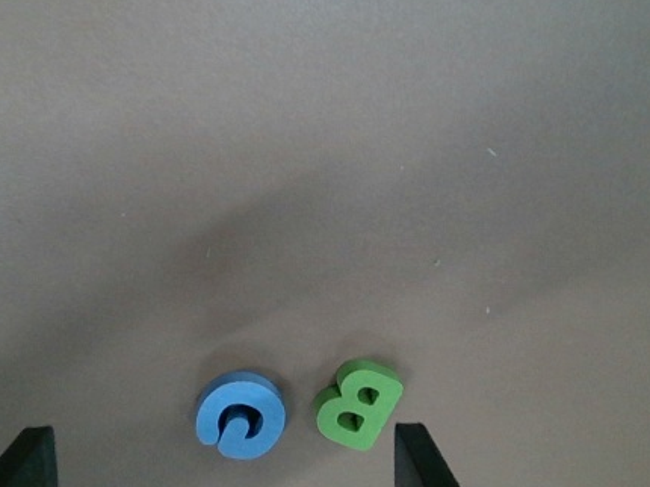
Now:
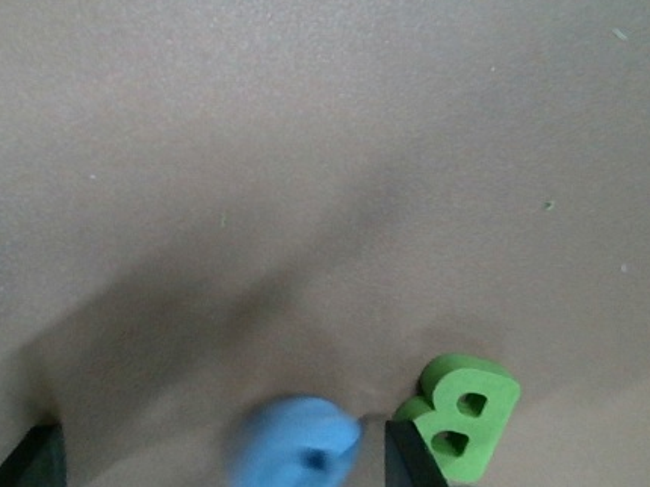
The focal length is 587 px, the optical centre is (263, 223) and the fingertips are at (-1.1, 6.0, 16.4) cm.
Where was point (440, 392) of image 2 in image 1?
[346, 384]
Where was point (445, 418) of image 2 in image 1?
[348, 403]
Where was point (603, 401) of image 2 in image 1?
[463, 406]
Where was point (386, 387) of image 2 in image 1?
[310, 376]
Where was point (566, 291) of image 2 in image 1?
[444, 323]
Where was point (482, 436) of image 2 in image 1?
[374, 419]
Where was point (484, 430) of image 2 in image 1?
[375, 415]
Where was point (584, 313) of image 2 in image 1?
[455, 340]
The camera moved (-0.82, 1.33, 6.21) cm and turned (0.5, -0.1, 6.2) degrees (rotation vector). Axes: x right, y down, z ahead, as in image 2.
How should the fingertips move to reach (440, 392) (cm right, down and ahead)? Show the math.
Same point in image 1: (346, 384)
Lens distortion: small
Corrected for the turn = (346, 384) rotated by (-0.5, 0.1, -6.2) degrees = (364, 380)
Parallax in x = 364 - 440 = -76 px
Pixels from centre = 364 - 263 = 101 px
Depth = (focal length * move right - pixels from centre * move ahead) / parallax = (587 * (-0.82) - 101 * 6.21) / (-76) = (-481.34 - 627.21) / (-76) = -1108.55 / (-76) = 14.6 cm
Right of the camera = (x - centre x) * depth / focal length = (440 - 263) * 14.6 / 587 = 4.4 cm
Down from the camera = (y - centre y) * depth / focal length = (392 - 223) * 14.6 / 587 = 4.2 cm
From the fingertips = (right, down, depth) - fingertips = (4.4, 4.2, 14.6) - (-1.1, 6.0, 16.4) = (5.5, -1.8, -1.8) cm
Between the fingers? no
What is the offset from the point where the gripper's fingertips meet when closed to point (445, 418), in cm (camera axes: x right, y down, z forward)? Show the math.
Same point in image 1: (348, 403)
Lens distortion: small
Corrected for the turn = (348, 403) rotated by (-0.5, 0.1, -6.2) degrees = (369, 398)
Parallax in x = 369 - 445 = -76 px
Pixels from centre = 369 - 263 = 106 px
Depth = (focal length * move right - pixels from centre * move ahead) / parallax = (587 * (-0.82) - 106 * 6.21) / (-76) = (-481.34 - 658.26) / (-76) = -1139.6 / (-76) = 15.0 cm
Right of the camera = (x - centre x) * depth / focal length = (445 - 263) * 15.0 / 587 = 4.7 cm
Down from the camera = (y - centre y) * depth / focal length = (418 - 223) * 15.0 / 587 = 5.0 cm
From the fingertips = (right, down, depth) - fingertips = (4.7, 5.0, 15.0) - (-1.1, 6.0, 16.4) = (5.8, -1.0, -1.4) cm
Between the fingers? no
